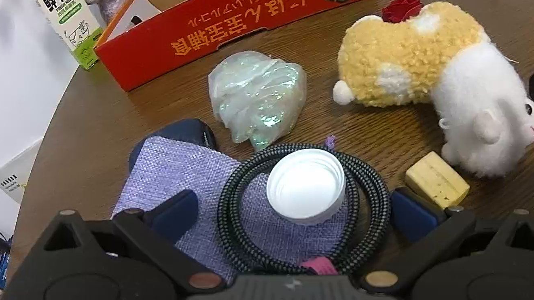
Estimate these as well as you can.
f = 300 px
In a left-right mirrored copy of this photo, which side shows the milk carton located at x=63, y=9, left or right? right
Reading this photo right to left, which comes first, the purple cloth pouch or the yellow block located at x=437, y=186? the yellow block
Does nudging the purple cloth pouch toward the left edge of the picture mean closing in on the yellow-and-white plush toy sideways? no
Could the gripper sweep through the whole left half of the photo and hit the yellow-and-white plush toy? no
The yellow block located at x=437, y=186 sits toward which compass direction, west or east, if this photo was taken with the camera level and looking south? west
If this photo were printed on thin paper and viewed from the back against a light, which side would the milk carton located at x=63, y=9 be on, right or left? right
